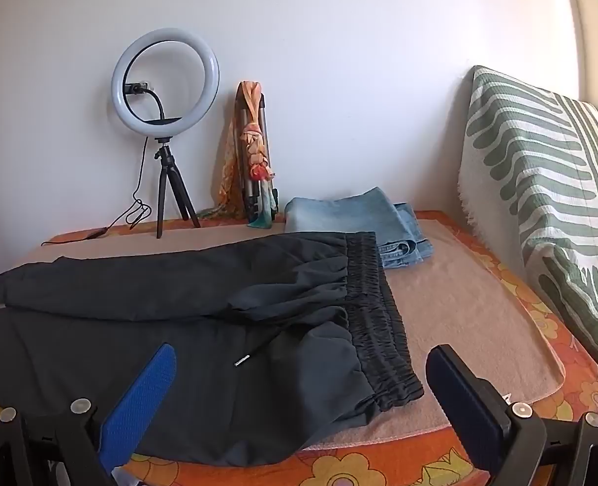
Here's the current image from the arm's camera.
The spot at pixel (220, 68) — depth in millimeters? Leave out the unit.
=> 566
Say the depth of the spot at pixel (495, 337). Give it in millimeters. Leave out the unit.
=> 314
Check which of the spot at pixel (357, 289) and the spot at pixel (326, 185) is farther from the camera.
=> spot at pixel (326, 185)
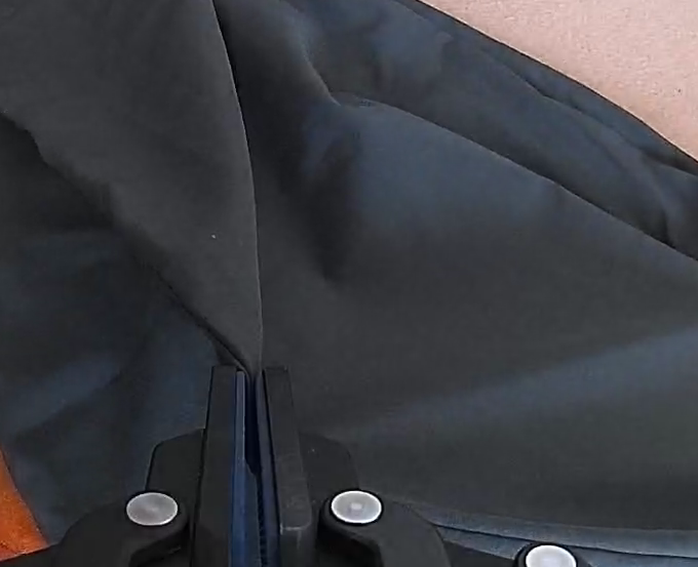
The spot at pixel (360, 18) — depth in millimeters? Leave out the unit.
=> 244
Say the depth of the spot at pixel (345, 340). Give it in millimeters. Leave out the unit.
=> 170
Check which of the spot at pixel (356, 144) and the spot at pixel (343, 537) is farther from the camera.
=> spot at pixel (356, 144)
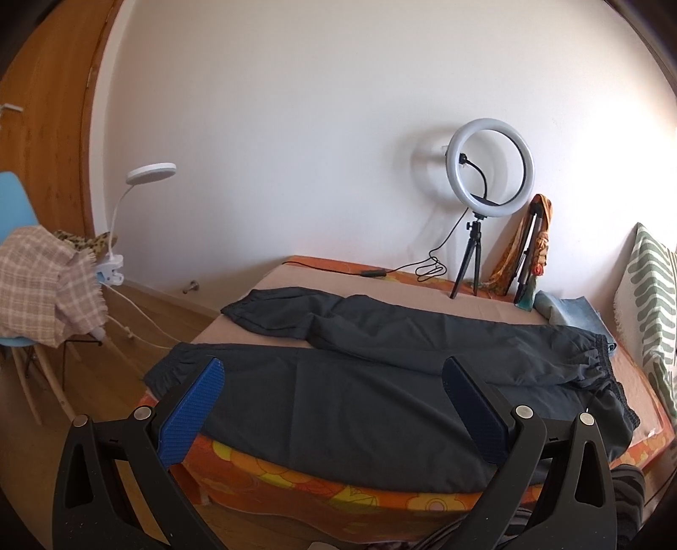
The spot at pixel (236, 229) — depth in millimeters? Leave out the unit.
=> 817
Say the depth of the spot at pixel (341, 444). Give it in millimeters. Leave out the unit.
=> 289
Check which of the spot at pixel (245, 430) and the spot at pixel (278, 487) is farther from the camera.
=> spot at pixel (245, 430)
